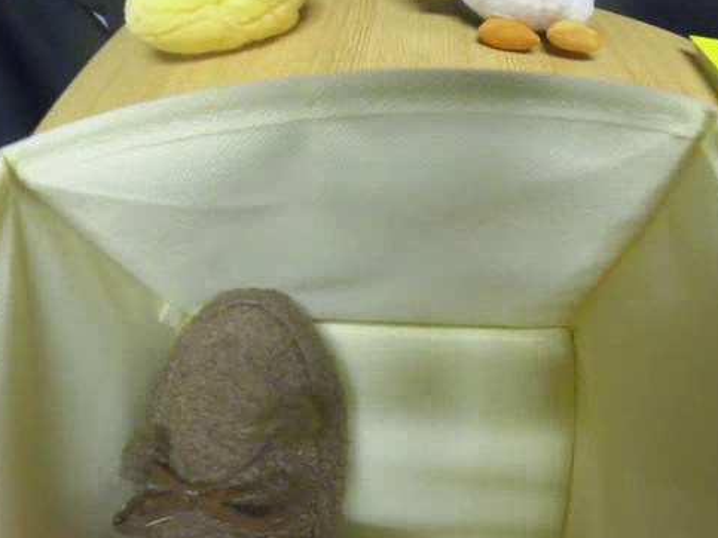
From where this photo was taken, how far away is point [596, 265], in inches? 6.5 in
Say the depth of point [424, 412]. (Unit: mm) 201 mm
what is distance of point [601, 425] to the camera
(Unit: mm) 166 mm
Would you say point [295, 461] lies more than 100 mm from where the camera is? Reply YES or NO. YES
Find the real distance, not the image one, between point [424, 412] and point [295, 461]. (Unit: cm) 8.0 cm
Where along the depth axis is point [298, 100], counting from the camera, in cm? 10.7 cm
